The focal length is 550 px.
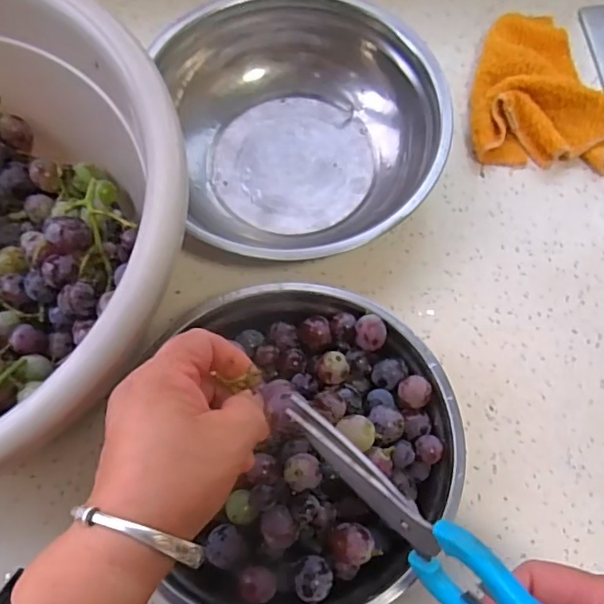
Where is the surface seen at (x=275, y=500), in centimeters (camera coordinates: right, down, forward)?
(-1.6, 12.1, 32.0)

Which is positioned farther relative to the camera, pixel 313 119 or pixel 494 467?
pixel 313 119

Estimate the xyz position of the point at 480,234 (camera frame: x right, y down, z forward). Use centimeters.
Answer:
(15.0, -5.5, 46.1)

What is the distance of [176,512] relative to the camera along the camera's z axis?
0.708 ft

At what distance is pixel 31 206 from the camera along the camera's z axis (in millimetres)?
451

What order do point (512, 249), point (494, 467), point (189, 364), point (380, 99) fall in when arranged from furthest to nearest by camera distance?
point (380, 99) > point (512, 249) > point (494, 467) > point (189, 364)

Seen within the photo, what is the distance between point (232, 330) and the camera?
0.399 meters

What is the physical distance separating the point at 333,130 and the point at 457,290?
182 millimetres

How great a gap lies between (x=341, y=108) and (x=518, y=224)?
18.5 centimetres

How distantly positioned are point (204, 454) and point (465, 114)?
1.362 ft

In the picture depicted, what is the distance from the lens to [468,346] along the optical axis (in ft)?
1.380

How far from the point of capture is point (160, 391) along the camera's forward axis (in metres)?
0.241

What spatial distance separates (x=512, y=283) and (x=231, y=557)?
0.301 metres

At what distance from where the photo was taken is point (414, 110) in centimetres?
45.6

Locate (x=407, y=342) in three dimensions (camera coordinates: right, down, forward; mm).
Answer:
(72, 28, 365)

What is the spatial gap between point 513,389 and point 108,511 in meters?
0.306

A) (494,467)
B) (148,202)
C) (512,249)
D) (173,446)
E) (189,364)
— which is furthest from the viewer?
(512,249)

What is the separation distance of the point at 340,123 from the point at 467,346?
0.751 ft

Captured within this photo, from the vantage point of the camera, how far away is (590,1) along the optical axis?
0.554 meters

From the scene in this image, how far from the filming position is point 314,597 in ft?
1.005

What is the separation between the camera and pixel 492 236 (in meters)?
0.460

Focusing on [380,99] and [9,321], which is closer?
[9,321]

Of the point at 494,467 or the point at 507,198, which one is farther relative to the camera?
the point at 507,198
